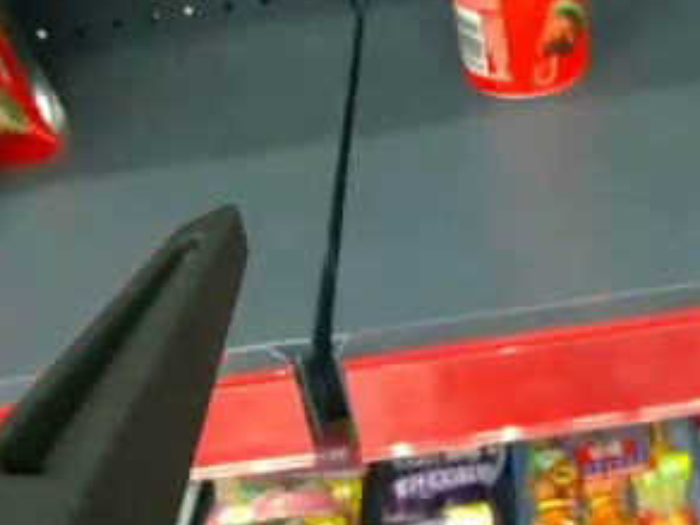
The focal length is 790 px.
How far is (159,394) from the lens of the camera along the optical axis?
0.332 feet

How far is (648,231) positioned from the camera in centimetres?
29.1

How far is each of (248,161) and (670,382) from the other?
231mm

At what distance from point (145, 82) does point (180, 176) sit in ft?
0.387

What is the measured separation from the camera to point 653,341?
26.5cm

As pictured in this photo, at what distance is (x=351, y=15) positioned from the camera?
506mm

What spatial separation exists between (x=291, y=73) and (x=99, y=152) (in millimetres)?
112

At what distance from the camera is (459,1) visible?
37.9 centimetres

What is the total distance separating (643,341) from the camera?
265 mm

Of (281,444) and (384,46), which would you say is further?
(384,46)

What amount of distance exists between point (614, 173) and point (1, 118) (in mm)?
330

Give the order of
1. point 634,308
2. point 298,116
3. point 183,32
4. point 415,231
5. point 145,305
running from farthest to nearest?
point 183,32
point 298,116
point 415,231
point 634,308
point 145,305

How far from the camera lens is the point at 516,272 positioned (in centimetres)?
29.3

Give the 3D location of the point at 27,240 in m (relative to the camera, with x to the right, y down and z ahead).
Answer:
(-0.147, -0.010, 0.400)

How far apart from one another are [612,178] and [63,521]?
285 mm

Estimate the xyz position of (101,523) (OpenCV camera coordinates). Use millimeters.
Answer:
(-25, 27, 86)

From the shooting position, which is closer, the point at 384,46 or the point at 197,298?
the point at 197,298

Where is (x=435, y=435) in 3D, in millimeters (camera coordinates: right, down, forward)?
(32, 64, 288)

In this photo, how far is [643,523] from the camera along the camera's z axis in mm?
581

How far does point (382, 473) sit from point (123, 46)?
0.404 metres

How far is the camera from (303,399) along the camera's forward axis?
298 millimetres

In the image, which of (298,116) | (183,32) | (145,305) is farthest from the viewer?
(183,32)

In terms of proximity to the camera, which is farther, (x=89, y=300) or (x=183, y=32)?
(x=183, y=32)
